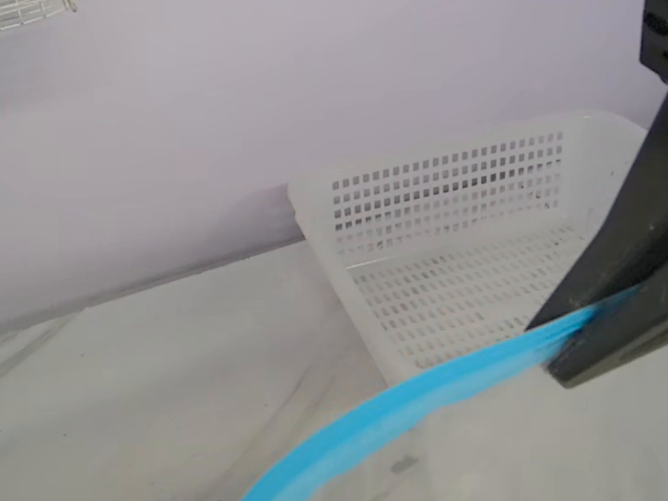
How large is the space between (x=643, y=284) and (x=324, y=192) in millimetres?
455

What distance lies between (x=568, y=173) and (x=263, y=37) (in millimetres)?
346

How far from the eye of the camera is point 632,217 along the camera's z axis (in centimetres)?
16.9

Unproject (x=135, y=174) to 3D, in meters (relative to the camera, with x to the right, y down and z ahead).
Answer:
(-0.197, -0.071, 0.585)

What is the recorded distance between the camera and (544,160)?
689 mm

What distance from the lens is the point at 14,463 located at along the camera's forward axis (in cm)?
46.8

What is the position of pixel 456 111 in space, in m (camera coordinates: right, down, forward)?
(0.130, -0.148, 0.732)

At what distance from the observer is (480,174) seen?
668mm

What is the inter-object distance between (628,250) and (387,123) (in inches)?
21.31

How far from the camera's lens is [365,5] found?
60.7 cm

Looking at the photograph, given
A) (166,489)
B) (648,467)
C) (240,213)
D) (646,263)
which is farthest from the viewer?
(240,213)

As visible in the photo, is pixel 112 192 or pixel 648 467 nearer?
pixel 648 467

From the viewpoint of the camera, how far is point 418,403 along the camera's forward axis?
137mm

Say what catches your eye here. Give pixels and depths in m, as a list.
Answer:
- thin light-blue zipper strip (356,434): 0.124 m

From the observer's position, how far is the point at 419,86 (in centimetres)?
68.9

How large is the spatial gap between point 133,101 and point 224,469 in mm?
309

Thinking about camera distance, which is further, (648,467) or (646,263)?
(648,467)

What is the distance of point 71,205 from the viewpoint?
57.0 cm
